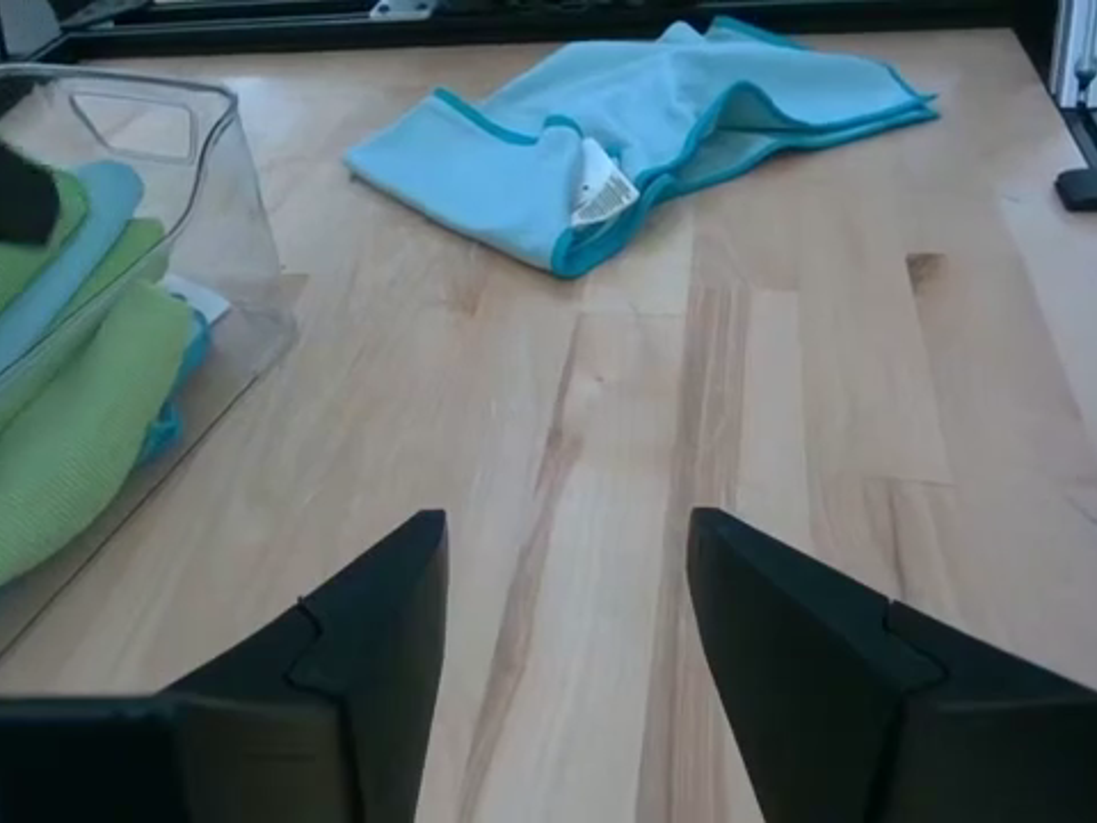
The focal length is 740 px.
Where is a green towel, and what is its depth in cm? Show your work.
Pixel: (49, 476)
Edge pixels: (1, 435), (91, 523)
Span in pixels = sqrt((91 - 1)**2 + (523 - 435)**2) = 126 px
Physical span ~ 4.3 cm
Distance = focal length * physical span / span in pixels = 740 * 4.3 / 126 = 25.3 cm
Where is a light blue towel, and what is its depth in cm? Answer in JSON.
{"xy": [693, 101], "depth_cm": 41.3}
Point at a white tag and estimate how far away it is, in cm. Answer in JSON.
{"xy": [606, 195], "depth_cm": 35.5}
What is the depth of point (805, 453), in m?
0.27
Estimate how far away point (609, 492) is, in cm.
26.6
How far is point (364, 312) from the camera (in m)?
0.35
